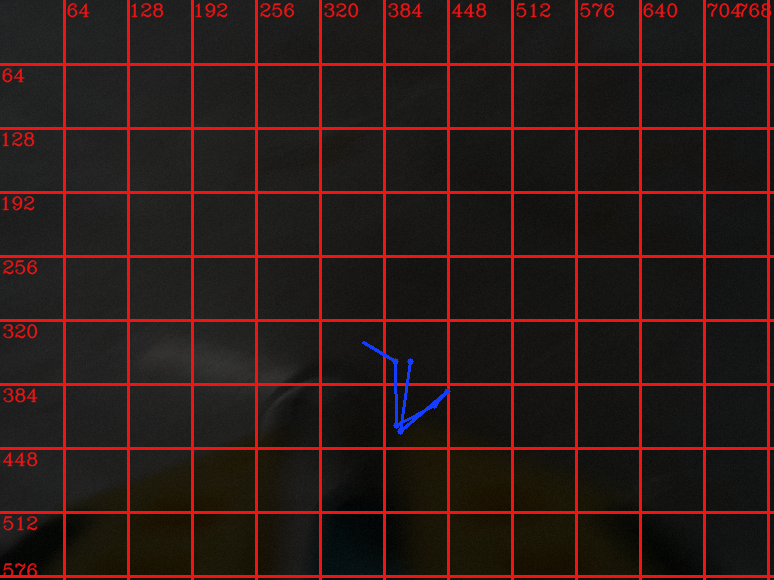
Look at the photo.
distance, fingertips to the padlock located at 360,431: 1.1 cm
